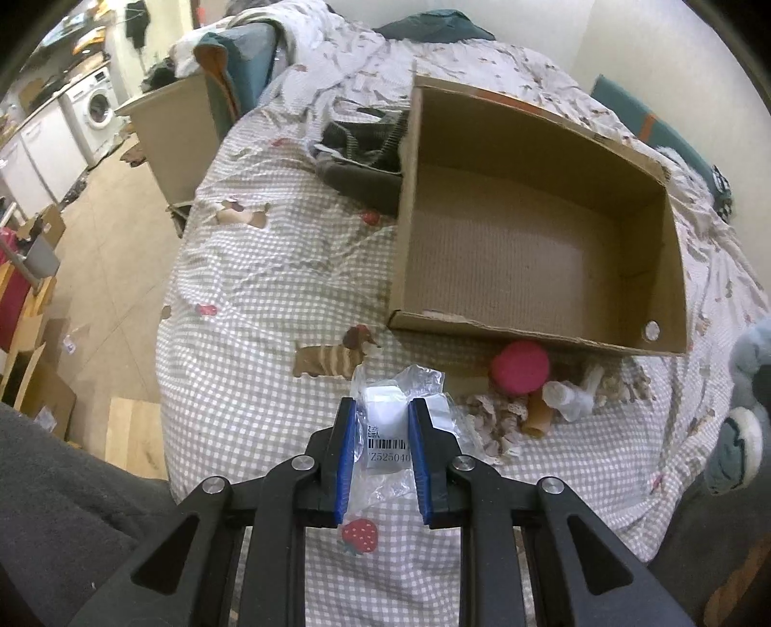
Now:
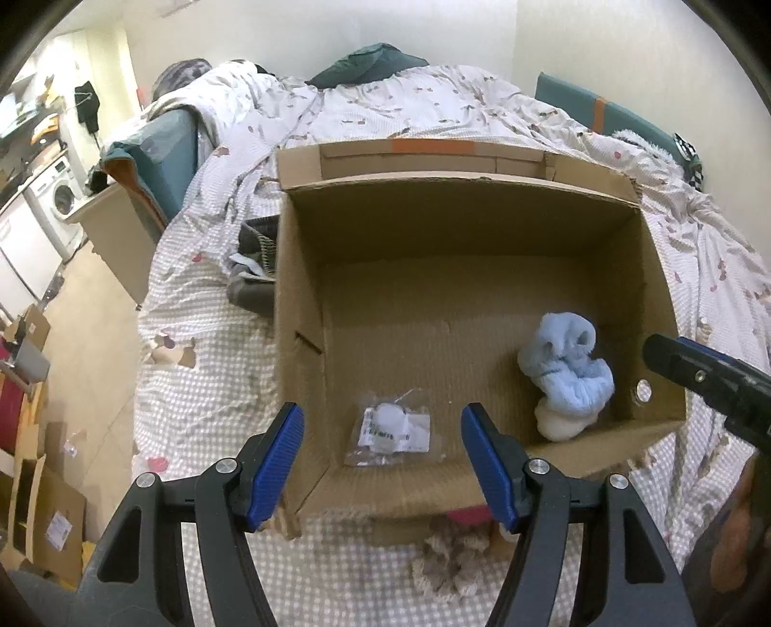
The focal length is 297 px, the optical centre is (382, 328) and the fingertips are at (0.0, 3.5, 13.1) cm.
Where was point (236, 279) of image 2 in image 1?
[326, 158]
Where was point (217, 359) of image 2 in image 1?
[291, 222]
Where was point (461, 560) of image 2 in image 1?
[506, 425]
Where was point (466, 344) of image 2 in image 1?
[524, 252]
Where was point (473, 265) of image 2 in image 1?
[534, 196]
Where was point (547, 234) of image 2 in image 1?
[595, 188]
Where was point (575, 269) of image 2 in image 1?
[608, 227]
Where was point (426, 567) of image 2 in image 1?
[477, 423]
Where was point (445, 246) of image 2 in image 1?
[516, 174]
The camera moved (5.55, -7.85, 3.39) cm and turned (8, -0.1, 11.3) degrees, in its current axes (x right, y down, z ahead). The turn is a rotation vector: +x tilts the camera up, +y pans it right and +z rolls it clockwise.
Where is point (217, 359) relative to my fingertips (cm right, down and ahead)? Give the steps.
In image 1: (291, 222)
Lens distortion: too large to triangulate
Depth ≈ 26.1 cm
Right of the camera ≈ -16.4 cm
Down from the camera ≈ 3.1 cm
Offset = (right, down, depth) − fingertips = (-16.4, 3.1, 26.1) − (0.0, 3.5, 13.1) = (-16.4, -0.4, 13.0) cm
Between the fingers? no
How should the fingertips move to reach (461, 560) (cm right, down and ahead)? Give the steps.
In image 1: (506, 425)
Lens distortion: too large to triangulate
Depth ≈ 15.7 cm
Right of the camera ≈ 5.6 cm
Down from the camera ≈ 16.5 cm
Offset = (right, down, depth) − fingertips = (5.6, 16.5, 15.7) − (0.0, 3.5, 13.1) = (5.6, 13.0, 2.6) cm
Between the fingers? no
